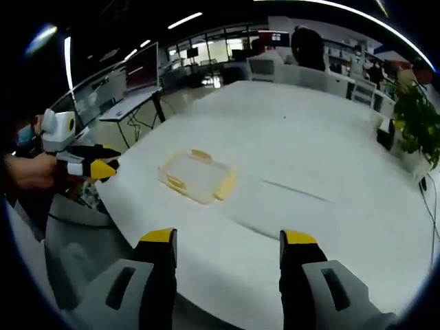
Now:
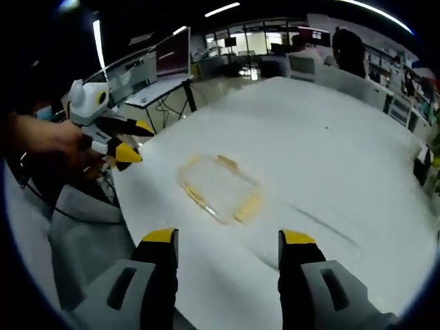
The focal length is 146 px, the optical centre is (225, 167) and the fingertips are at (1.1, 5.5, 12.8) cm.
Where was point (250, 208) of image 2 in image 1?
[227, 188]
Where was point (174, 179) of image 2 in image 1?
[155, 177]
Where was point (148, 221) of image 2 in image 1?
[137, 217]
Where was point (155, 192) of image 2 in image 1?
[140, 191]
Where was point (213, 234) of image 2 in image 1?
[198, 214]
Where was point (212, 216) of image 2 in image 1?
[194, 200]
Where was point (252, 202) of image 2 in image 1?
[228, 183]
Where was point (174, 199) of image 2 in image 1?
[158, 193]
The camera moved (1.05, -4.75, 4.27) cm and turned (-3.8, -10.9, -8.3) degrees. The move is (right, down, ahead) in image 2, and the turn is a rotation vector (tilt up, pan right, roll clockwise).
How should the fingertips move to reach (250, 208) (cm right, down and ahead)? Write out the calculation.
In image 1: (227, 188)
Lens distortion: too large to triangulate
Depth by eye ≈ 24.5 cm
Right of the camera ≈ 4.2 cm
Down from the camera ≈ 7.2 cm
From the fingertips = (right, down, depth) − fingertips = (4.2, 7.2, 24.5) − (1.1, 5.5, 12.8) = (3.1, 1.7, 11.7) cm
Would closing now pinch that exact spot? no
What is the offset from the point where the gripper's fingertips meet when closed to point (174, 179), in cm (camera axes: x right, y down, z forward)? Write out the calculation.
In image 1: (155, 177)
Lens distortion: small
Corrected for the turn = (155, 177) rotated by (3.8, 10.9, 8.3) degrees = (187, 159)
Parallax in y = 159 − 179 = -20 px
Pixels from centre = 159 − 167 = -8 px
Depth = (focal length × move down − pixels from centre × move ahead) ÷ parallax = (146 × (-4.75) − (-8) × 4.27) ÷ (-20) = (-693.5 − (-34.16)) ÷ (-20) = -659.34 ÷ (-20) = 33.0 cm
Right of the camera ≈ -12.2 cm
Down from the camera ≈ 2.8 cm
From the fingertips = (right, down, depth) − fingertips = (-12.2, 2.8, 33.0) − (1.1, 5.5, 12.8) = (-13.3, -2.7, 20.2) cm
Would closing now pinch that exact spot? no
